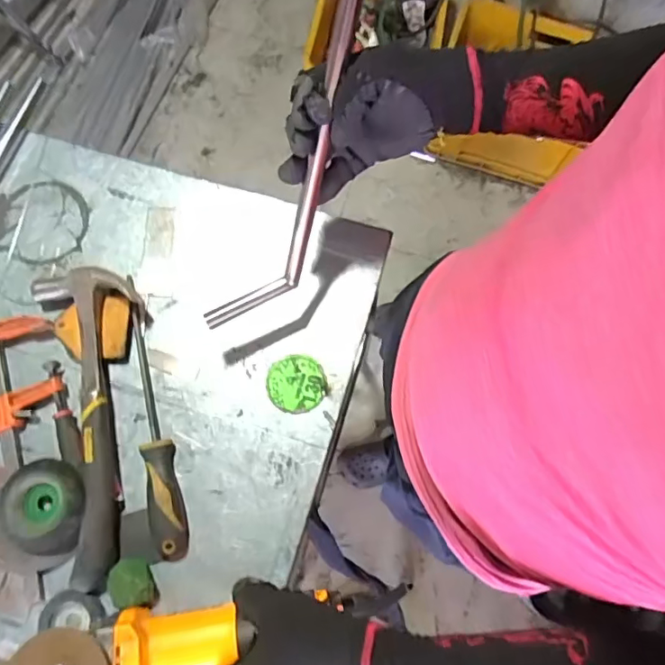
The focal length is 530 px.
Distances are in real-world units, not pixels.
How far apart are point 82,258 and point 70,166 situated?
0.422 feet

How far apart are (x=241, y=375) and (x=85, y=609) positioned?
0.916 feet

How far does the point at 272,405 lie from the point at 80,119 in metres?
1.550

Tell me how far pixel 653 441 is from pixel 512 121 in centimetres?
33.4

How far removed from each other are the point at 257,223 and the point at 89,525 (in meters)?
0.376

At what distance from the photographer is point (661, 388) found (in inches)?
8.60

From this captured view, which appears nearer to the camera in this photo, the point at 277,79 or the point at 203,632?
the point at 203,632

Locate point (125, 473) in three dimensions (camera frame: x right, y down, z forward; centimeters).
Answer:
(-22.4, 15.2, 57.6)

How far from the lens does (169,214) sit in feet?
2.112

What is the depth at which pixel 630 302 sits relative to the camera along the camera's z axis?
233 mm

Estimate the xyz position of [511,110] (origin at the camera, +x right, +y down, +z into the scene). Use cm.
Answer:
(15.3, -19.0, 45.7)

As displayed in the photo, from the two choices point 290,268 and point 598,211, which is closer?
point 598,211

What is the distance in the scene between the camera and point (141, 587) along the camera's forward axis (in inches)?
20.33

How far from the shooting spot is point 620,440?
0.789 ft

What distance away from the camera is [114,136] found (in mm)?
1723

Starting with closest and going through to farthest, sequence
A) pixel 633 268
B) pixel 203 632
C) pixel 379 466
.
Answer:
pixel 633 268 < pixel 203 632 < pixel 379 466

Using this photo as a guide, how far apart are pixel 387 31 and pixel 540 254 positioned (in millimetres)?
1563

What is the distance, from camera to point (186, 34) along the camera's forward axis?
1.784 m

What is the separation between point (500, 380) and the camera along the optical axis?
12.60 inches

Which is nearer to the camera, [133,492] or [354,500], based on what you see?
[133,492]

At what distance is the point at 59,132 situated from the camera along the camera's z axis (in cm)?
169.3

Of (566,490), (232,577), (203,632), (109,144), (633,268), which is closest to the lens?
(633,268)

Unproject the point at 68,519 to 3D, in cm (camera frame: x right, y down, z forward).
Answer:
(-25.4, 18.0, 51.3)
